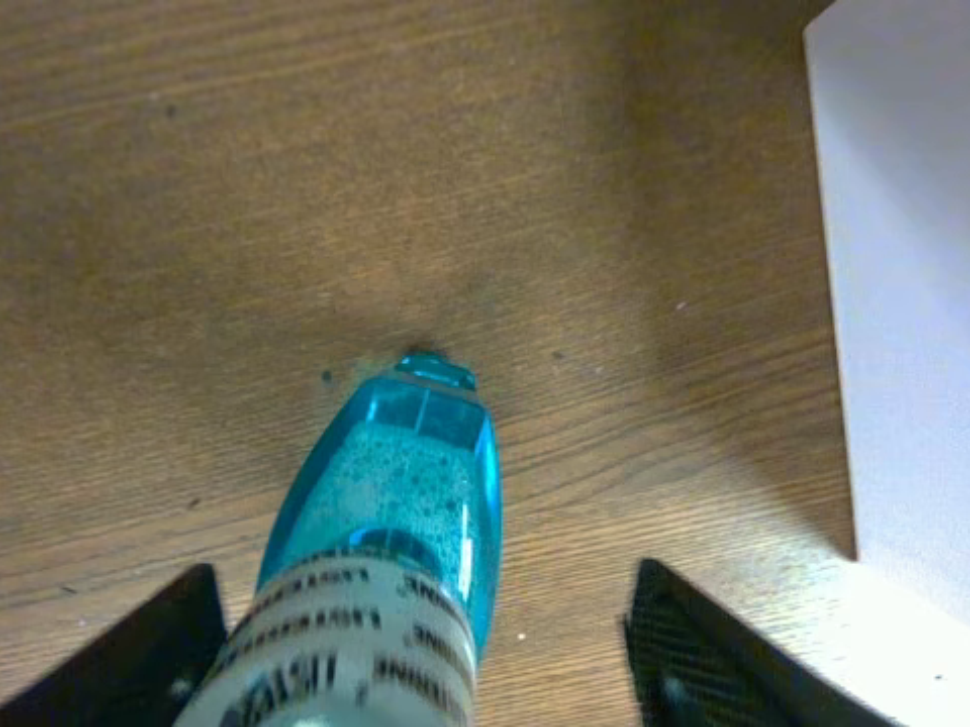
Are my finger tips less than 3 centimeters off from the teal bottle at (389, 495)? Yes
